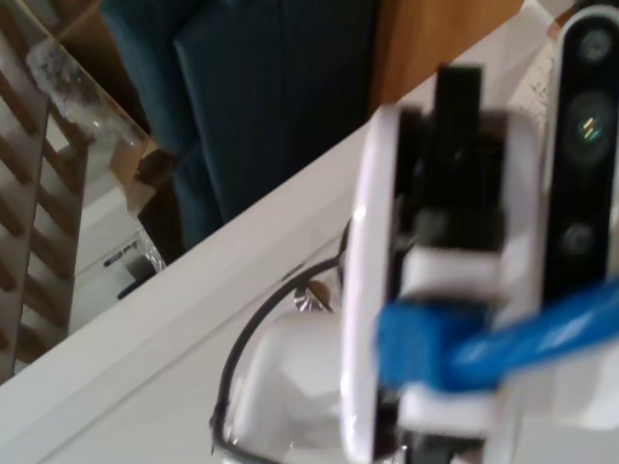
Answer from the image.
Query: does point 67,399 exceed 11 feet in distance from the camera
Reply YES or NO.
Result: NO
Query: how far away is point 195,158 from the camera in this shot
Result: I'd estimate 8.3 feet.
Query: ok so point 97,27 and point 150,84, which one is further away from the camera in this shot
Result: Point 97,27, by depth.
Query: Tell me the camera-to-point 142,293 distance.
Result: I'd say 5.0 feet.
